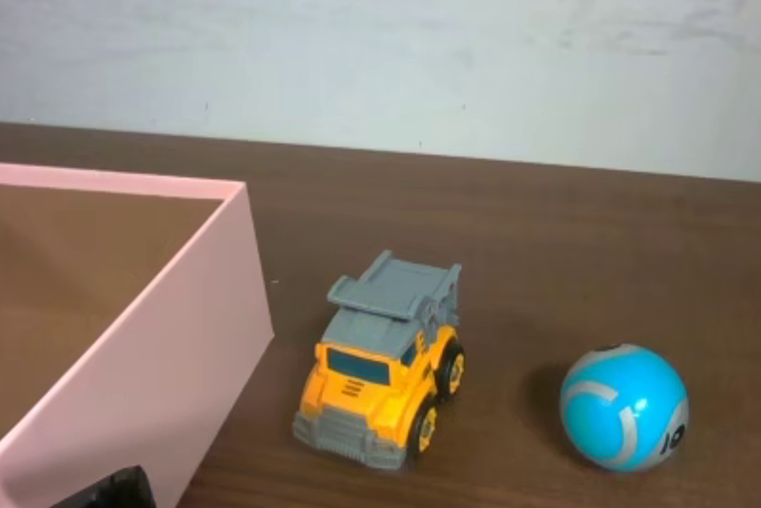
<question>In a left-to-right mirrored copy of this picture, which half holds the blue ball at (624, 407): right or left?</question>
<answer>left</answer>
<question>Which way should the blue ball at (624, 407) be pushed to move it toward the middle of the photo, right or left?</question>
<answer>left</answer>
